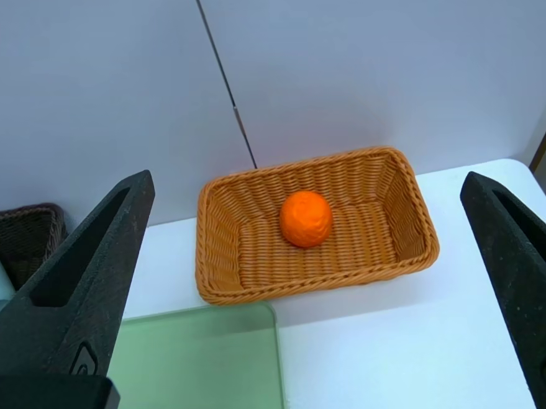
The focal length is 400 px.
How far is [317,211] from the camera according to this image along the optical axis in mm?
543

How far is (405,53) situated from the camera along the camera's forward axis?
1.529 feet

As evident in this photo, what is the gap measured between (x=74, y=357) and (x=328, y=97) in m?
0.48

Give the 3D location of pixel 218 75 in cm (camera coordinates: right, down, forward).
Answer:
(-6.3, -14.9, 46.4)

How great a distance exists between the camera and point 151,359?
54.4cm

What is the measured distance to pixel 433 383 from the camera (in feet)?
1.52

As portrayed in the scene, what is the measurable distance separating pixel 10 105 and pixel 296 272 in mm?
416

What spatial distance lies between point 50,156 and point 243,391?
399 mm

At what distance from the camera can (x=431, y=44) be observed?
1.510ft

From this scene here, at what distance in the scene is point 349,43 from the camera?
449mm

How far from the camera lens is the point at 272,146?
565mm

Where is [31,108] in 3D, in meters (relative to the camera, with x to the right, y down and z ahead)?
(-0.288, -0.114, 0.476)

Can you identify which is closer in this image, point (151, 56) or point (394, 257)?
point (151, 56)

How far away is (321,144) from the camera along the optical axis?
0.57 m

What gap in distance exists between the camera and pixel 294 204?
0.55m

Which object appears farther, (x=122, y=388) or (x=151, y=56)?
(x=122, y=388)

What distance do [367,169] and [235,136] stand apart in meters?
0.20

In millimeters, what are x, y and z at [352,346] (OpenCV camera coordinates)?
(100, 178, 507)

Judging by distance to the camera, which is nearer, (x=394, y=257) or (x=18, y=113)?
(x=18, y=113)

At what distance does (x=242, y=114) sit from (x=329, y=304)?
0.909 ft

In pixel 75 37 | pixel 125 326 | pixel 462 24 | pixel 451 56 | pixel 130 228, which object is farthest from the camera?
pixel 125 326

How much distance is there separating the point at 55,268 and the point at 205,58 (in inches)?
16.03

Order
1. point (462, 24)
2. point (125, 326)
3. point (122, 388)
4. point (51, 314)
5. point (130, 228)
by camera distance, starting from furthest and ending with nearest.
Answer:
point (125, 326), point (122, 388), point (462, 24), point (130, 228), point (51, 314)
